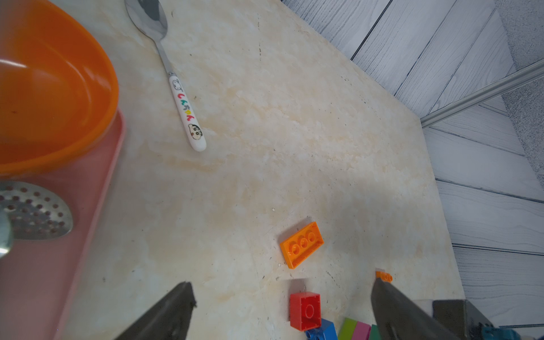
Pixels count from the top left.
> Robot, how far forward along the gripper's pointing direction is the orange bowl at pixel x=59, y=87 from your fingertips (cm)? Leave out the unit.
10.0
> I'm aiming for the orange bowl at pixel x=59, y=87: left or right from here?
left
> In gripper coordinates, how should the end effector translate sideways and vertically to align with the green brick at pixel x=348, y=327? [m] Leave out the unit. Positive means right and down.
[0.095, 0.196]
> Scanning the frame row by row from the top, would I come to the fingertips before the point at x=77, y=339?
yes
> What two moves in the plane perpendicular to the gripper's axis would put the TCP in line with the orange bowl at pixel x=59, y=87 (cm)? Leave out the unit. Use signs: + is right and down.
[-17.0, -8.1]
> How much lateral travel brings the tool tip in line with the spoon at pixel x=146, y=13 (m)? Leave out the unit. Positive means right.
-0.142
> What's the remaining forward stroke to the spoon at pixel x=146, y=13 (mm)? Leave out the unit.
195
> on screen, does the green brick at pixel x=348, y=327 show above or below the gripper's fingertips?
below
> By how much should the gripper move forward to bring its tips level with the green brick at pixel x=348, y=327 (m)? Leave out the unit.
0.084
